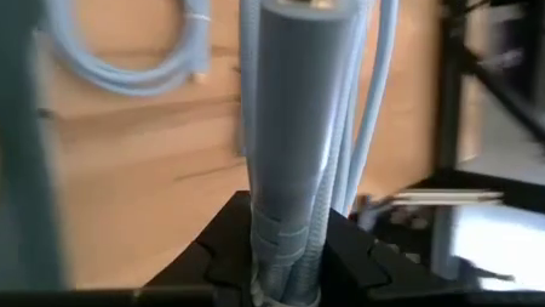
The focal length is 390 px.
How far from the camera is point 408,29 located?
587 mm

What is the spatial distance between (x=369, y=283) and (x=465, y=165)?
73.3 centimetres

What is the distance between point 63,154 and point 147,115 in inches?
2.97

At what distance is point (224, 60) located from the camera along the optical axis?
37.5 cm

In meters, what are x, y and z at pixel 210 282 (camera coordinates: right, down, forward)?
(-0.010, 0.020, 0.061)

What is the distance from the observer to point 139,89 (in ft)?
1.053

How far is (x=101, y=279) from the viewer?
330mm

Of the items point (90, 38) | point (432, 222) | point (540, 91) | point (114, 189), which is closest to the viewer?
point (90, 38)

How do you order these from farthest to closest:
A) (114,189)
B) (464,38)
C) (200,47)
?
(464,38) → (200,47) → (114,189)

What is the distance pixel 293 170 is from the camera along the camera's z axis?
0.066 meters

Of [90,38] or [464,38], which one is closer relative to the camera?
[90,38]

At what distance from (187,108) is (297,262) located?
298 millimetres

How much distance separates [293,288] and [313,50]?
48 millimetres

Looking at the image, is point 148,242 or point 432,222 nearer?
point 148,242

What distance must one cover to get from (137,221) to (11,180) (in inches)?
4.35

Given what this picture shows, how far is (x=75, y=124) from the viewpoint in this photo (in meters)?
0.292

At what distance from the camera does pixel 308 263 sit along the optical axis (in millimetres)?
78

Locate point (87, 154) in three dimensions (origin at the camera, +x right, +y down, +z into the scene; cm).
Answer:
(-14.9, 0.1, 30.2)

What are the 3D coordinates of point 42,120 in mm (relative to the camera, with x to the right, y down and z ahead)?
(-171, -24, 275)

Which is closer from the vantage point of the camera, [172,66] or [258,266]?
[258,266]

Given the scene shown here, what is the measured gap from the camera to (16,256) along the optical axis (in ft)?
0.918

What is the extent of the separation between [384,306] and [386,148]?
0.567m

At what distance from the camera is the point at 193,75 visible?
35.5 cm
